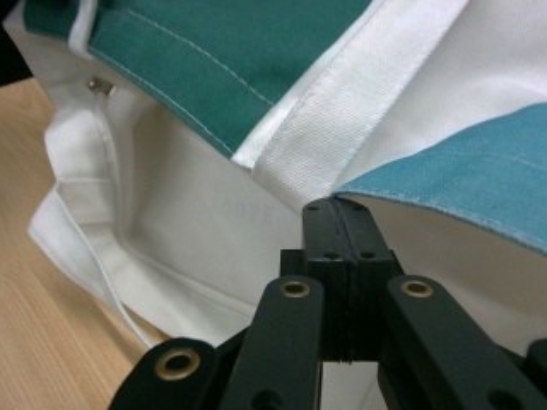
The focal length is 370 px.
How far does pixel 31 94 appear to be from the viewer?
37.6cm

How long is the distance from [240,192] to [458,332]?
0.554ft

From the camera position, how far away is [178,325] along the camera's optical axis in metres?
0.196

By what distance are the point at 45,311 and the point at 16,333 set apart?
15 millimetres

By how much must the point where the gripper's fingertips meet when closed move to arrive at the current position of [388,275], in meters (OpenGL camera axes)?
(0.008, -0.009, 0.032)

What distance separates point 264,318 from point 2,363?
186 mm

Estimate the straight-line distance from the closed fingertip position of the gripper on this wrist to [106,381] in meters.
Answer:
0.137

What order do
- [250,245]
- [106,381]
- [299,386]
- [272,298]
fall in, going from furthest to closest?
[250,245]
[106,381]
[272,298]
[299,386]

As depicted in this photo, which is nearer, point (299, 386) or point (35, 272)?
point (299, 386)

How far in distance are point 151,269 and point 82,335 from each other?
4.7cm

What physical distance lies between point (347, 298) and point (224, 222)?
0.472 ft

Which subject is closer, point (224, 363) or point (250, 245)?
point (224, 363)

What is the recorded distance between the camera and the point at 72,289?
21.3cm

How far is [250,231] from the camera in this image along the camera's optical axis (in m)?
0.212

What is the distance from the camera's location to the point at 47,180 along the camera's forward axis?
0.282m

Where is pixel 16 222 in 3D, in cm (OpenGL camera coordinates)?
(-16.7, -1.2, -25.3)

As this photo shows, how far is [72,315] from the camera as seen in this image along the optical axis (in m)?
0.202

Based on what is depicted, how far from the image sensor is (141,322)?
19.8cm

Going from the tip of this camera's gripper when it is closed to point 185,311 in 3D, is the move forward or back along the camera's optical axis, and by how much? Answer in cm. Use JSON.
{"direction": "forward", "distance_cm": 9.1}

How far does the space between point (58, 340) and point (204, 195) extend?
104 mm

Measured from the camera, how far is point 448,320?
0.061 metres

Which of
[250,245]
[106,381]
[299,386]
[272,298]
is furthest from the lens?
[250,245]

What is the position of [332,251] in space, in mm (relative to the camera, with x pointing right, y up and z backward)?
(13, -11, -83)

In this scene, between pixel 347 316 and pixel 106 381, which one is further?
pixel 106 381

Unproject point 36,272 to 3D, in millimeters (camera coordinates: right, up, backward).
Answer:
(-136, -39, -224)

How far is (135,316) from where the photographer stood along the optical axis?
200 millimetres
